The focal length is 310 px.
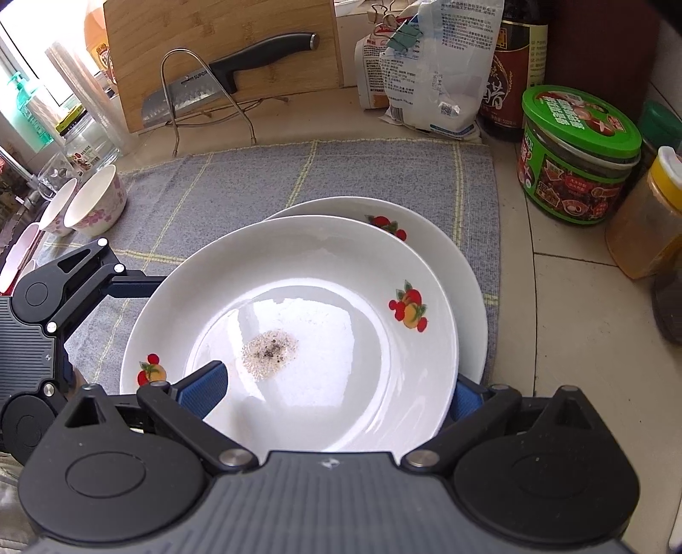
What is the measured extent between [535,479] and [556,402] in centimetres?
3.7

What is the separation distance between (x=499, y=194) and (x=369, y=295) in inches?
6.50

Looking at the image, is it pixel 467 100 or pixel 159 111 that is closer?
pixel 467 100

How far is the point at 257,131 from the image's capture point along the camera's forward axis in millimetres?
361

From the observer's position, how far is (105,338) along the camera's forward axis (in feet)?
0.88

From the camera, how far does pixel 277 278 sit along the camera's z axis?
0.17 meters

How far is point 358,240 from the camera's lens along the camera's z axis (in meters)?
0.16

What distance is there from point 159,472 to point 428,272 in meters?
0.12

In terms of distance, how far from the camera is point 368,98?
0.31 m

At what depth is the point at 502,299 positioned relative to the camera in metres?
0.19

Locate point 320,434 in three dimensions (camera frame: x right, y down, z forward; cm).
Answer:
(-0.4, 6.4, 13.3)

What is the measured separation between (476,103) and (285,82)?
195 millimetres

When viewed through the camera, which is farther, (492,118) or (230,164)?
(230,164)

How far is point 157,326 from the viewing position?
6.06 inches

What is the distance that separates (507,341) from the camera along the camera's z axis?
6.94 inches

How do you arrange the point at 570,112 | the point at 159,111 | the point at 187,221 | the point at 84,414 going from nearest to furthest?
the point at 84,414
the point at 570,112
the point at 187,221
the point at 159,111

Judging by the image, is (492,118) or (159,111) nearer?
(492,118)

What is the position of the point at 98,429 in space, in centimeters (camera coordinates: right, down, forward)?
(-5.3, 3.2, 5.4)

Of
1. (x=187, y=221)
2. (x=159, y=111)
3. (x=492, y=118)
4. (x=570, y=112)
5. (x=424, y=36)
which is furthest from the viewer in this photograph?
(x=159, y=111)

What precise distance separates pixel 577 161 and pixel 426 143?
0.15 metres

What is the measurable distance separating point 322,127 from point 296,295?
0.25 metres

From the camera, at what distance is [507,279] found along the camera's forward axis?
0.19 metres

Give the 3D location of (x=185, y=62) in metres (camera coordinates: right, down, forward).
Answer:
(-0.177, -0.280, 0.285)
